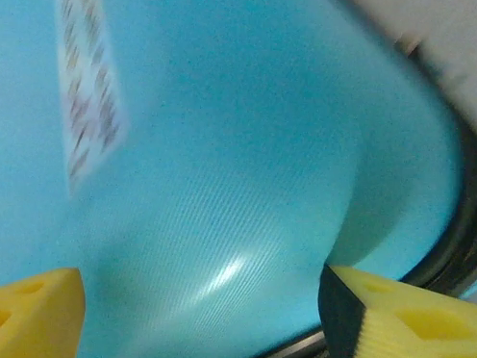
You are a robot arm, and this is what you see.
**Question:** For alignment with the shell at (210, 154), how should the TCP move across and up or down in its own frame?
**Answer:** 2 millimetres right; 28 millimetres up

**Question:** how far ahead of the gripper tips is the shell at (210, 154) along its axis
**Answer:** about 18 millimetres

